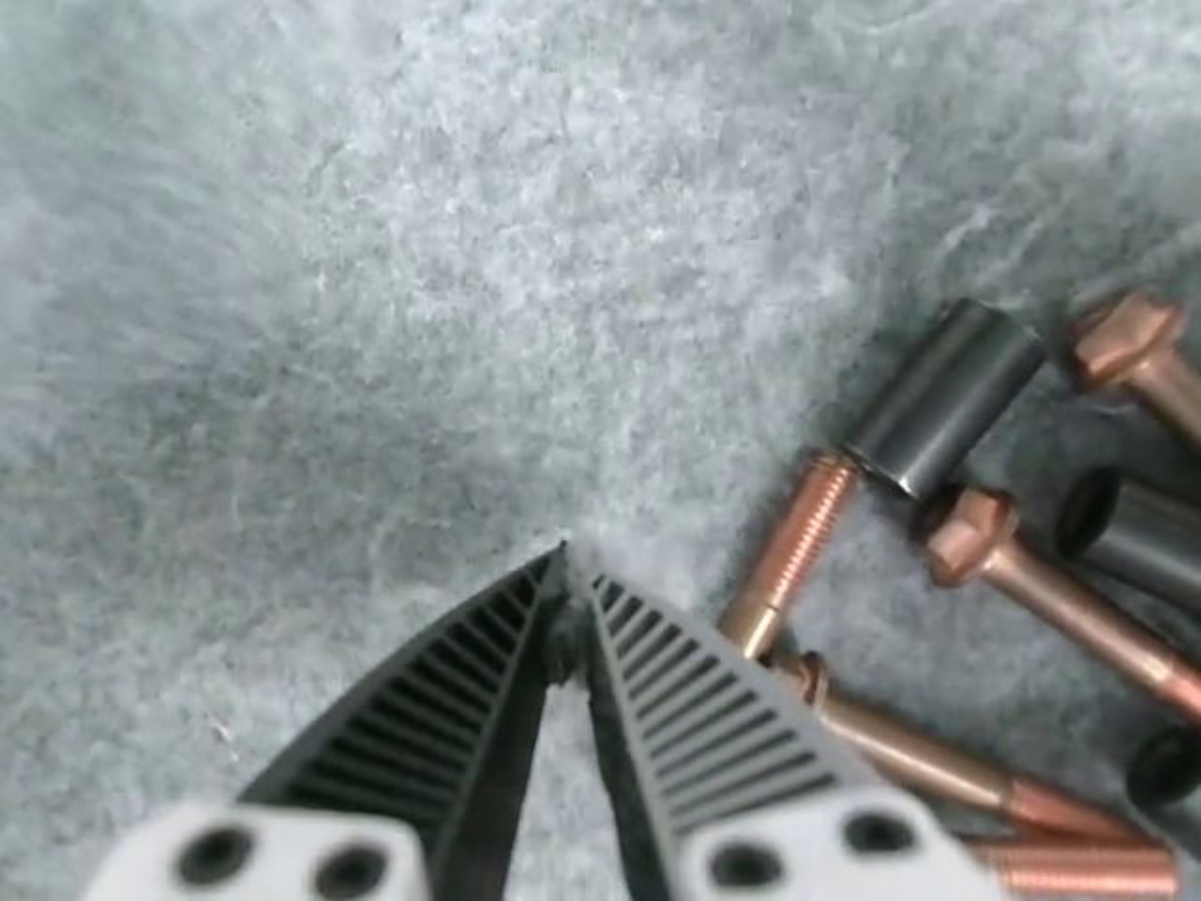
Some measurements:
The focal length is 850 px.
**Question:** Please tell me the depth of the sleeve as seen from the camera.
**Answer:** Approximately 14.1 centimeters.

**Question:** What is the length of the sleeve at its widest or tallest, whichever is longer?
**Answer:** 3.4 centimeters end to end.

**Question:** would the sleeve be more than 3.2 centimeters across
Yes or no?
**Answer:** no

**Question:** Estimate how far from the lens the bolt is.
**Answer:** Close to 14.9 centimeters.

